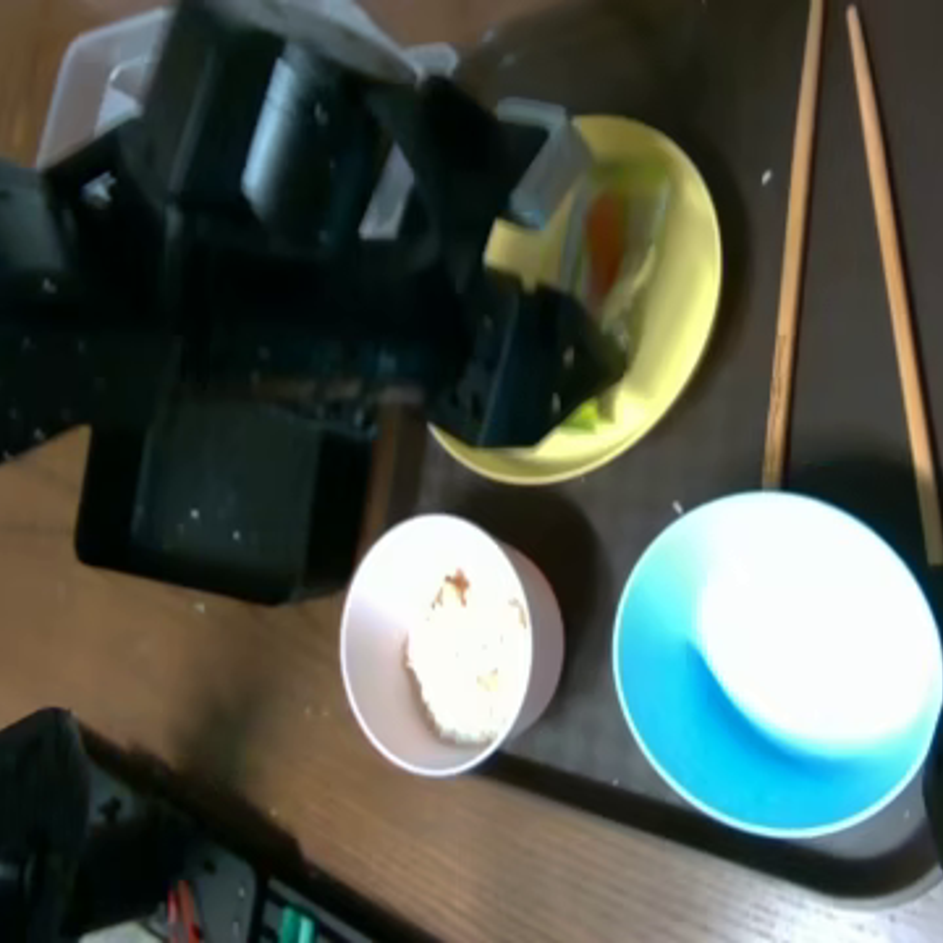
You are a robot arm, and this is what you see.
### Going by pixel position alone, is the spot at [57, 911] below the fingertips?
Yes

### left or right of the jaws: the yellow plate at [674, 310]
Right

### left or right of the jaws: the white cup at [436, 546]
Left

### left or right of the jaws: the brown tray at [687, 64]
Right

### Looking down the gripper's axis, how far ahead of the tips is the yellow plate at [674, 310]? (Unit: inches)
12.4 inches

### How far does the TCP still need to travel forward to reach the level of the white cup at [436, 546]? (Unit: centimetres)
30.2 centimetres

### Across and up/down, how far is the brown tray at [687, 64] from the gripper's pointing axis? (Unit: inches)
3.7 inches to the right, 3.1 inches up

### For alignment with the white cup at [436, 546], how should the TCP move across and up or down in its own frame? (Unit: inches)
1.1 inches to the left, 5.6 inches down

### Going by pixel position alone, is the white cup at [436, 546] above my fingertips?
Yes

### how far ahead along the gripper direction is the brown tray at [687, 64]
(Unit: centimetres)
38.4 centimetres

